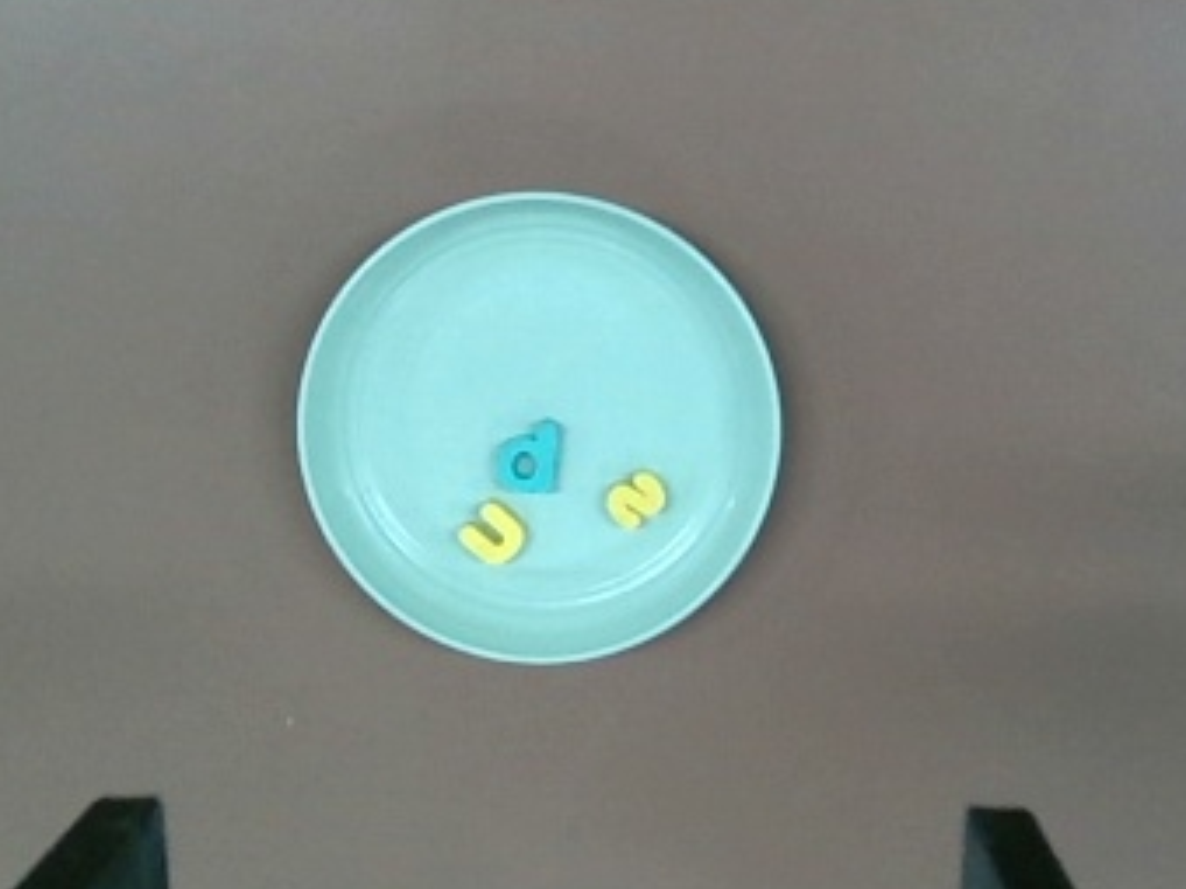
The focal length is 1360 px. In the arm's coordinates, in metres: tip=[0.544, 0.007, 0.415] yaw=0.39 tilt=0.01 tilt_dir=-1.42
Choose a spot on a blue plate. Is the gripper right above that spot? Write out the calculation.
Blue plate: at (544, 358)
Where the gripper would land: (633, 365)
Offset right in the picture ~ -0.037 m
Offset up in the picture ~ 0.004 m
Picture right, in the arm's axes = (cos(yaw), sin(yaw)) = (cos(0.39), sin(0.39)) = (0.925, 0.380)
Picture up, in the arm's axes = (-sin(yaw), cos(yaw)) = (-0.380, 0.925)
Move = offset right * picture right + offset up * picture up = -0.037 * (0.925, 0.380) + 0.004 * (-0.380, 0.925) = (-0.036, -0.010) m
Target = tip + move = (0.544, 0.007) + (-0.036, -0.010) = (0.508, -0.003) m
Distance to move = sqrt((-0.036)**2 + (-0.010)**2) = 0.037 m
Lined up (within 0.02 m)? 0.037 >= 0.02, so no
